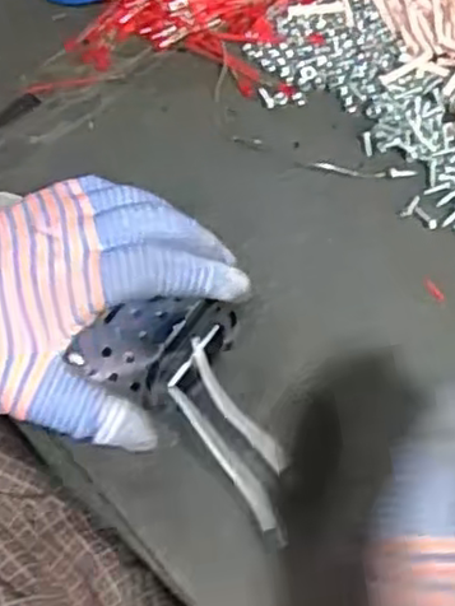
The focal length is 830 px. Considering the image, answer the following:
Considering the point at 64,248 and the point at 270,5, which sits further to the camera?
the point at 270,5

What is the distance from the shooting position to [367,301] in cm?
39.7

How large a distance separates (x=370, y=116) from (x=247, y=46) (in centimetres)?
7.7

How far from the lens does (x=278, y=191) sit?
41.4 cm

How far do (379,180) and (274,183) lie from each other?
0.053 meters

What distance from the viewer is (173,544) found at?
37.3 centimetres

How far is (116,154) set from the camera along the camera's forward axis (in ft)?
1.404

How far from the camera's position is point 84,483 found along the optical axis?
381mm

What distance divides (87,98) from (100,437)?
0.608 ft

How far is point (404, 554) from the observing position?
0.854 feet

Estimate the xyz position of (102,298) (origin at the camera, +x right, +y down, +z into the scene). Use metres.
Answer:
(-0.049, -0.003, 0.343)

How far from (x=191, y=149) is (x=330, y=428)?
15.8 centimetres

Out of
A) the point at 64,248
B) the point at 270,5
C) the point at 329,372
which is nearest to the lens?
the point at 64,248

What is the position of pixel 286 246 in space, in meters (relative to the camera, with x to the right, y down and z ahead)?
(0.029, -0.028, 0.405)

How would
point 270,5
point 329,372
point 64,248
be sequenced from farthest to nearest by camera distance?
1. point 270,5
2. point 329,372
3. point 64,248

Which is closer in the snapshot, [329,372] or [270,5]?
[329,372]

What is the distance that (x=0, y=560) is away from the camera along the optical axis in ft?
1.435

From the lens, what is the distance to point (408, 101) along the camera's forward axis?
0.424 metres

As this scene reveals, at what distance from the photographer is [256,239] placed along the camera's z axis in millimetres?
407

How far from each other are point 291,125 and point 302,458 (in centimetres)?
17.0

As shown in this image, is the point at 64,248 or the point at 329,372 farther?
the point at 329,372

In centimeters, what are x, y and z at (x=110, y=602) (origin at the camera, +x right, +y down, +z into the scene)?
(-6.0, 15.7, 47.4)

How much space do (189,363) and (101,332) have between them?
1.59 inches
